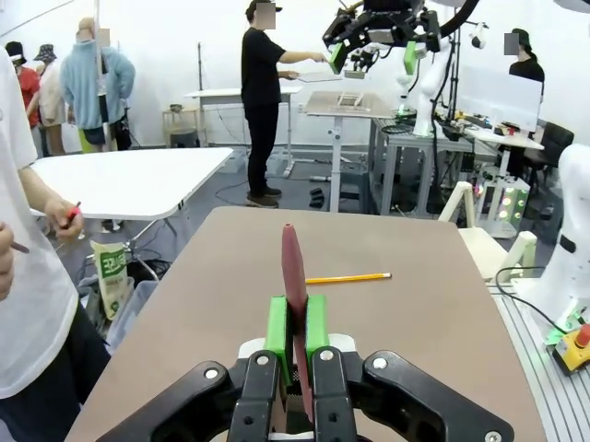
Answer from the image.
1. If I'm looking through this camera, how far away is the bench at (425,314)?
50 cm
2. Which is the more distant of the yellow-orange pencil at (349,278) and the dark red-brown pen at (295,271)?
The yellow-orange pencil
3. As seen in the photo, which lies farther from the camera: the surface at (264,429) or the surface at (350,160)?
The surface at (350,160)
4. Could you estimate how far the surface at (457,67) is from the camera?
218 cm
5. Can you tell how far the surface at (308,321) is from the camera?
13 cm
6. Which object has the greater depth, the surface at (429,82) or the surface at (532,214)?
The surface at (532,214)
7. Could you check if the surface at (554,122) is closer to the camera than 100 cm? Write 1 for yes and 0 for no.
0
